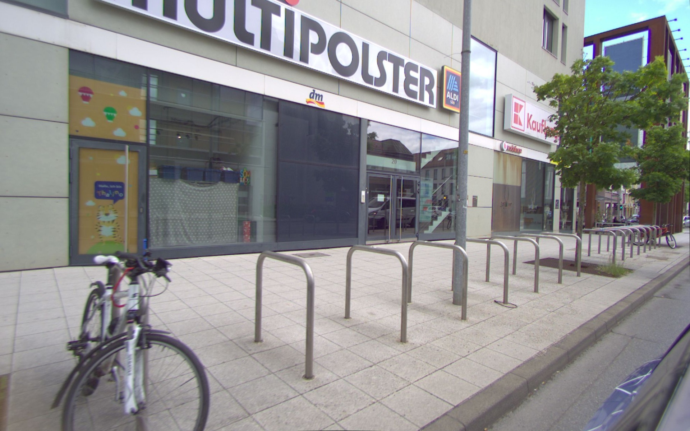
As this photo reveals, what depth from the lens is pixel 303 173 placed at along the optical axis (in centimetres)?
927

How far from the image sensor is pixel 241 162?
972cm

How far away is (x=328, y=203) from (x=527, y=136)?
12933mm

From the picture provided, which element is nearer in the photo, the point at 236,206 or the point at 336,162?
the point at 236,206

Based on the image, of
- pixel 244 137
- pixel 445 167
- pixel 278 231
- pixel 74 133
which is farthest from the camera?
pixel 445 167

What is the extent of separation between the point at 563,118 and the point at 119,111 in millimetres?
9839

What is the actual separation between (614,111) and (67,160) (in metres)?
11.5

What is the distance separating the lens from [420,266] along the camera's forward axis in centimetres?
769

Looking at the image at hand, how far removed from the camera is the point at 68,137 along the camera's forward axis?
6.13 m

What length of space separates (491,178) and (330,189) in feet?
29.2

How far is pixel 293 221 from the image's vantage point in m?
9.15

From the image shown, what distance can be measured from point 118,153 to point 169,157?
11.7 feet

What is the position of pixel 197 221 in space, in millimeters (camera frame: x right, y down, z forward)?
(-3273, 211, 8149)

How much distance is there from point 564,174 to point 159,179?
32.0ft

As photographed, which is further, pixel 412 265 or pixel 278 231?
pixel 278 231

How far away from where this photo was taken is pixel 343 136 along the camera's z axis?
398 inches

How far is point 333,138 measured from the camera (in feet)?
32.4

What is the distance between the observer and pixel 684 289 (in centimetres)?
709

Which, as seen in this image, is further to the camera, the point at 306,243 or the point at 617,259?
the point at 617,259

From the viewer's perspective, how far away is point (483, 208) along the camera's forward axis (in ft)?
50.0

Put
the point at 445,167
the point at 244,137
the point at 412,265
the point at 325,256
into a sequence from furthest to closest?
the point at 445,167 → the point at 244,137 → the point at 325,256 → the point at 412,265

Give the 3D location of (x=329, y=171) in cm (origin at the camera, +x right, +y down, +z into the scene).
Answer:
(-31, -106, 985)

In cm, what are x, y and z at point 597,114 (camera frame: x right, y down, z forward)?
(625, -228, 865)
